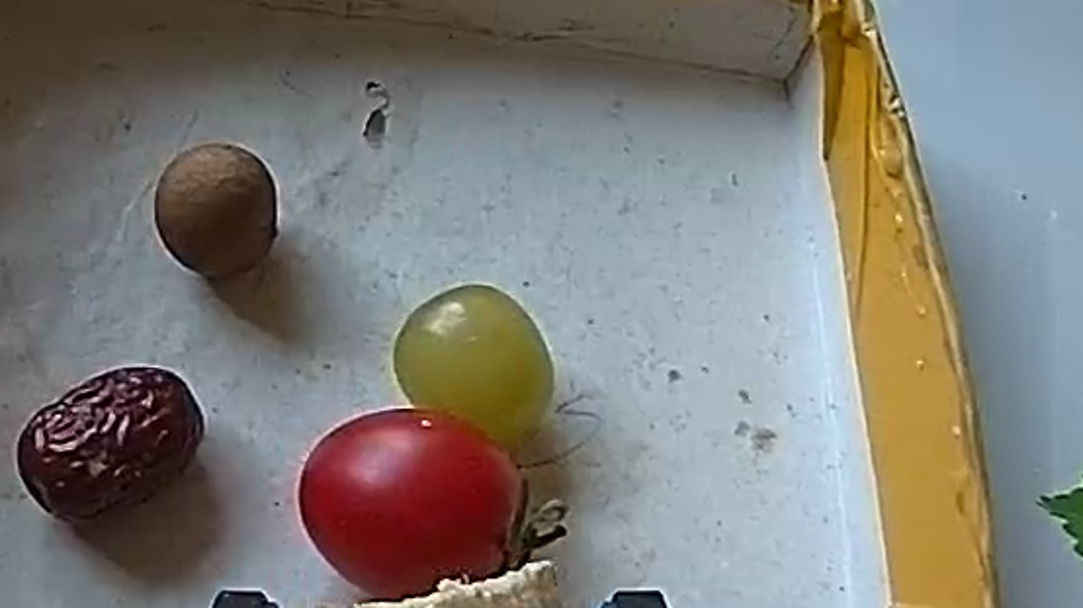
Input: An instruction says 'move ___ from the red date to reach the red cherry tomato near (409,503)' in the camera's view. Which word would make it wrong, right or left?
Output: left
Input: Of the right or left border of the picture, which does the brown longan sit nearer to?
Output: left
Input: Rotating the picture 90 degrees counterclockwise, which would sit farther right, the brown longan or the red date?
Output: the red date
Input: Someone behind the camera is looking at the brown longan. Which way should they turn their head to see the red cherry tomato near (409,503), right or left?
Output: right
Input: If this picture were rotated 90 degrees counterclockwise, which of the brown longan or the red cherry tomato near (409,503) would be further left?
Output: the brown longan
